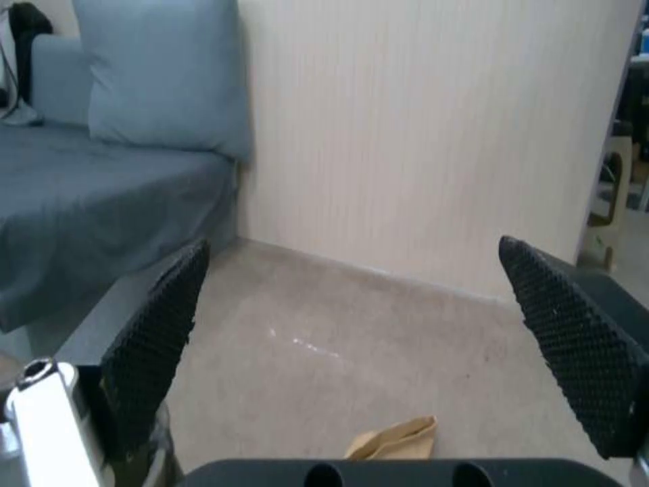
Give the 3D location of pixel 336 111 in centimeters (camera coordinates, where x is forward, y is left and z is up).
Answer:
(113.9, -3.4, 33.8)

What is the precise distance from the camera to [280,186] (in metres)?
1.289

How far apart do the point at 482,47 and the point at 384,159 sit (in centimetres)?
37.3

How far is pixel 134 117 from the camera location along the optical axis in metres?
1.189

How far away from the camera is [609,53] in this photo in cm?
85.7

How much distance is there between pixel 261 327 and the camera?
3.063 ft

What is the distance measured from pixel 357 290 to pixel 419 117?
1.534ft

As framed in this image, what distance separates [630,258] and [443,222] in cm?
122.9

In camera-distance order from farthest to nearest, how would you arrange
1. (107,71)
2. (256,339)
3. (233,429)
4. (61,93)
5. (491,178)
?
(61,93) → (107,71) → (491,178) → (256,339) → (233,429)

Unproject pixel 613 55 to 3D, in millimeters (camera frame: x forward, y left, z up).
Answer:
(856, -743, 362)

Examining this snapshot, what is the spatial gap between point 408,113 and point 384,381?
63.4 centimetres

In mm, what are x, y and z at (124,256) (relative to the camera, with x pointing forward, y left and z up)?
(857, 525, -28)

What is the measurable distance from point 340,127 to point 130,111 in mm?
762

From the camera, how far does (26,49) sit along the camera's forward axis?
1391 millimetres

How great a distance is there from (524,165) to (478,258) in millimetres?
257

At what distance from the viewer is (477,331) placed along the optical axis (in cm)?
98.5

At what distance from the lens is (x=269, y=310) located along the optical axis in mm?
1004

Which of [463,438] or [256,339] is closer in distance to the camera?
[463,438]

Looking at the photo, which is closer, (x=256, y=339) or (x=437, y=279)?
(x=256, y=339)

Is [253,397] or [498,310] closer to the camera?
[253,397]

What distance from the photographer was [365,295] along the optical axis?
1.105 metres

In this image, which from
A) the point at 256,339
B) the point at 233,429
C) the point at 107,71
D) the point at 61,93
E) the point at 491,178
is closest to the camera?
the point at 233,429

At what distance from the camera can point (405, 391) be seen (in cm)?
77.1
